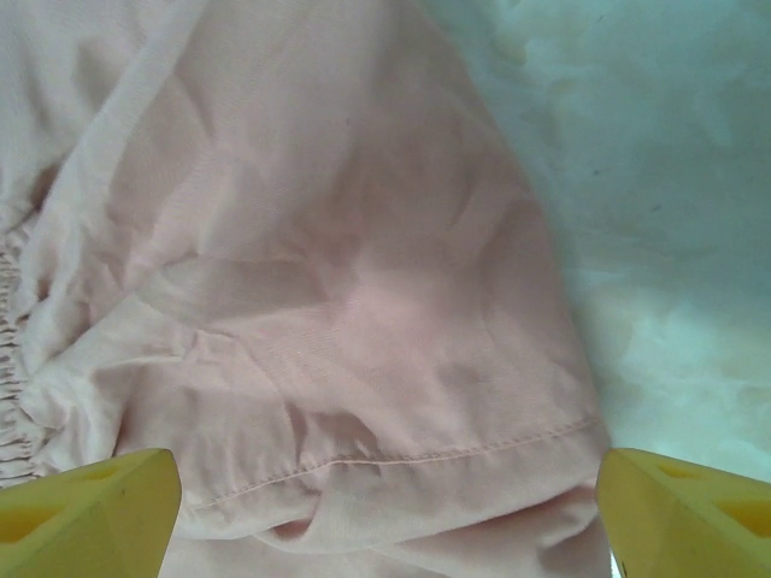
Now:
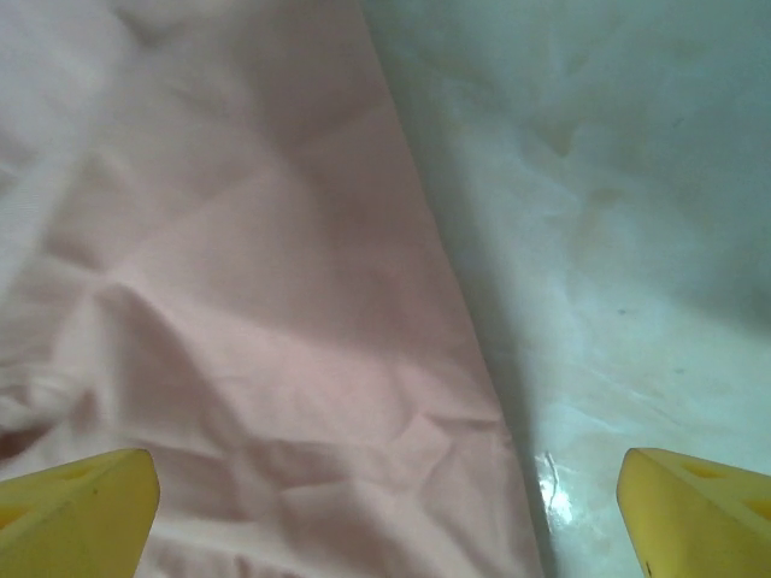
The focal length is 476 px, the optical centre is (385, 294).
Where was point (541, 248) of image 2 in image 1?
[521, 140]
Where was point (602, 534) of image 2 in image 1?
[631, 379]
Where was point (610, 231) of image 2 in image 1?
[571, 113]
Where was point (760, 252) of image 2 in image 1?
[687, 97]
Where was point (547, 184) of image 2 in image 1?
[515, 90]
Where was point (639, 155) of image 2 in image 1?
[578, 51]
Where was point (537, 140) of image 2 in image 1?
[501, 60]
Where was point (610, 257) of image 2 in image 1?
[576, 132]
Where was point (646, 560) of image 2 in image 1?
on the gripper
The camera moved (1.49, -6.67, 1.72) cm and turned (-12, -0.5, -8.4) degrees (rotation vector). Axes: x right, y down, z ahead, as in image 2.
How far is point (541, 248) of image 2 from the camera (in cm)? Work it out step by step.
In image 1: (521, 140)
Lens distortion: small
Without the rotation = (521, 140) rotated by (12, 0.5, 8.4) degrees = (569, 45)
Shift in y = 45 − 248 = -203 px
Pixels from centre = 45 − 294 = -249 px
Depth = (focal length × move down − pixels from centre × move ahead) ÷ shift = (476 × (-6.67) − (-249) × 1.72) ÷ (-203) = (-3174.92 − (-428.28)) ÷ (-203) = -2746.64 ÷ (-203) = 13.5 cm
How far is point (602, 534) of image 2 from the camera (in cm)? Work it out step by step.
In image 1: (631, 379)
Lens distortion: small
Without the rotation = (631, 379) rotated by (12, 0.5, 8.4) degrees = (623, 313)
Shift in y = 313 − 534 = -221 px
Pixels from centre = 313 − 294 = 19 px
Depth = (focal length × move down − pixels from centre × move ahead) ÷ shift = (476 × (-6.67) − 19 × 1.72) ÷ (-221) = (-3174.92 − 32.68) ÷ (-221) = -3207.6 ÷ (-221) = 14.5 cm
